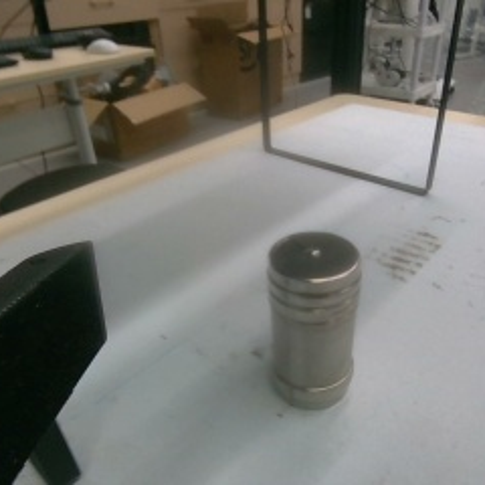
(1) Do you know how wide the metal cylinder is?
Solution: 0.036 metres
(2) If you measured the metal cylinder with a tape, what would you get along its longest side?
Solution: 0.086 metres
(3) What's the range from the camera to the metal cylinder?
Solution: 0.182 metres
